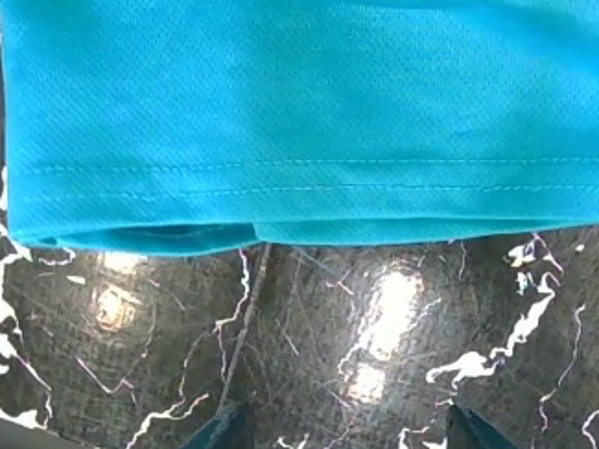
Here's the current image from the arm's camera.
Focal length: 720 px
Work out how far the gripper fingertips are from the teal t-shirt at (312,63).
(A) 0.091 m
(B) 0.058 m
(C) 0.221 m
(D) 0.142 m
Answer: (A)
